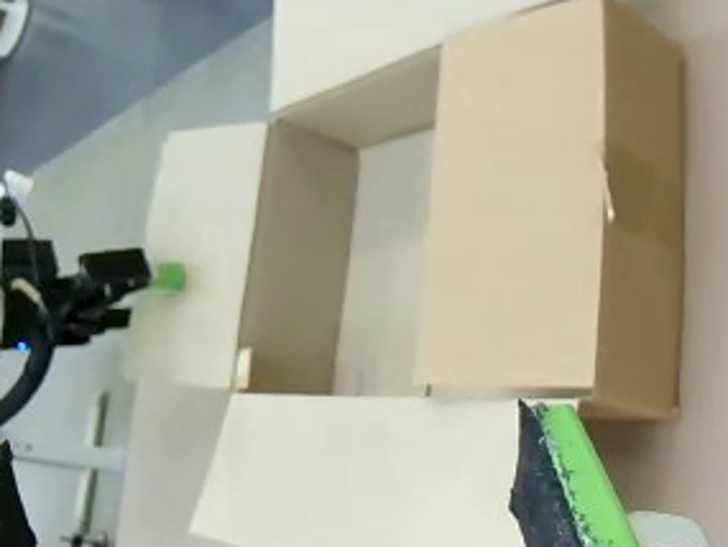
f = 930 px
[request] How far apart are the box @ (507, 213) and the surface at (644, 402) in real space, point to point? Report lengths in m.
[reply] They're about 0.143 metres apart.
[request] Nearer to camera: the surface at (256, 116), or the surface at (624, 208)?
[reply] The surface at (624, 208) is in front.
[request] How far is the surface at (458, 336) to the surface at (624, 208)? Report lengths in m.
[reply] About 0.130 metres.
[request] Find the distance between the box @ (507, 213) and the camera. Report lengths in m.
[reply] It's roughly 0.570 metres from the lens.
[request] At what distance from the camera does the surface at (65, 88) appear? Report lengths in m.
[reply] Close to 3.871 metres.
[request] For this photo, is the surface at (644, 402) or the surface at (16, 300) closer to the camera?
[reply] The surface at (644, 402) is nearer.
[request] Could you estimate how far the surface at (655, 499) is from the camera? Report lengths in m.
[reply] Roughly 0.562 metres.
